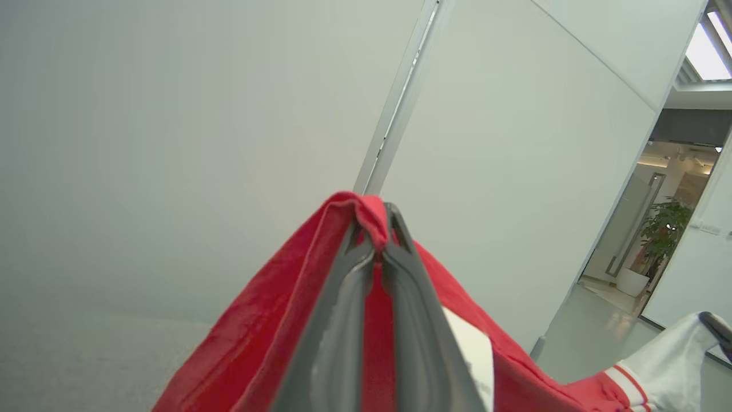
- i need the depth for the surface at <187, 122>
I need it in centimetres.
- Approximately 54.8 centimetres.
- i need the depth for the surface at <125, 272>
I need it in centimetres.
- Approximately 57.9 centimetres.
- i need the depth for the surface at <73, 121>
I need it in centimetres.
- Approximately 48.1 centimetres.
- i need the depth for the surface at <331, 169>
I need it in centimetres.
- Approximately 67.9 centimetres.
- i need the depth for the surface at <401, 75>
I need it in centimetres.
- Approximately 67.3 centimetres.
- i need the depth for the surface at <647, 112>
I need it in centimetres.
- Approximately 100.9 centimetres.
